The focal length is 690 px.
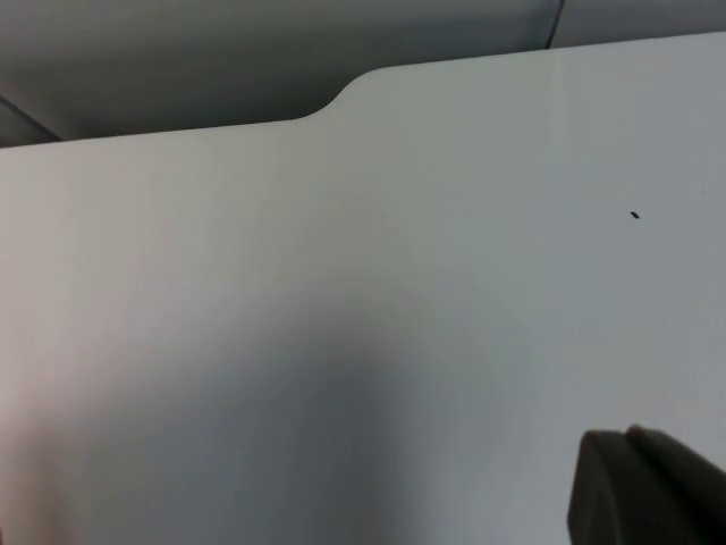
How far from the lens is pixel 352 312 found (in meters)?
0.438

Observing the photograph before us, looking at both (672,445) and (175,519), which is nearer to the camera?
(672,445)

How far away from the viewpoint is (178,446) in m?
0.433

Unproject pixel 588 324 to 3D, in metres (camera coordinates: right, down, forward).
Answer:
(0.138, 0.019, 0.422)

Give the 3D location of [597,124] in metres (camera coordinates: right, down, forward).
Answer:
(0.150, -0.107, 0.445)

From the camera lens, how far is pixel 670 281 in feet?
1.385

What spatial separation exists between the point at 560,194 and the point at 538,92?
0.071 metres

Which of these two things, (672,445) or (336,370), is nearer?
(672,445)

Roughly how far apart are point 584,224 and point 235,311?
0.228 metres

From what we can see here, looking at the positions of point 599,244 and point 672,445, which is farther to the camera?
point 599,244

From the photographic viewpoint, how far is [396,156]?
17.92 inches

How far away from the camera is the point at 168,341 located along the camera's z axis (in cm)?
44.7

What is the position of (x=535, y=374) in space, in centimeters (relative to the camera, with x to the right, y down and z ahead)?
(10.5, 5.0, 42.0)

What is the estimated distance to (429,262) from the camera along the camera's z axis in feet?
1.442

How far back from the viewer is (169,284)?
1.489ft

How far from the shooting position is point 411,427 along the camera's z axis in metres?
0.421

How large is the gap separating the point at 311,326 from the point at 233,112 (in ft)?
0.727

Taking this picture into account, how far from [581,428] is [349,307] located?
0.516ft

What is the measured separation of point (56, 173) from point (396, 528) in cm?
32.5

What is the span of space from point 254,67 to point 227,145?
7.5 cm

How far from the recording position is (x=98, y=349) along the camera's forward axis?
1.477 feet
